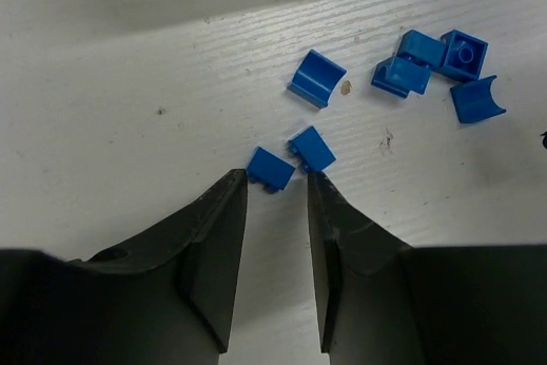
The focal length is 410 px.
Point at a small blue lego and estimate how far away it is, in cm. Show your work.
Pixel: (463, 60)
Edge pixels: (454, 79), (466, 34)
Size in the image = √((466 − 454)² + (79 − 34)²) = 47 px
Actual size ≈ 1.8 cm
Depth = focal length × actual size ÷ size in the image = 410 × 1.8 ÷ 47 = 15.7 cm
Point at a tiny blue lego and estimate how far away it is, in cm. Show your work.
Pixel: (309, 147)
Edge pixels: (298, 134), (323, 169)
Size in the image = √((323 − 298)² + (169 − 134)²) = 43 px
Actual size ≈ 1.6 cm
Depth = focal length × actual size ÷ size in the image = 410 × 1.6 ÷ 43 = 15.3 cm
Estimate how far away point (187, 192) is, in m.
0.151
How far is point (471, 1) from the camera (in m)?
0.172
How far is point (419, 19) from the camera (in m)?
0.168
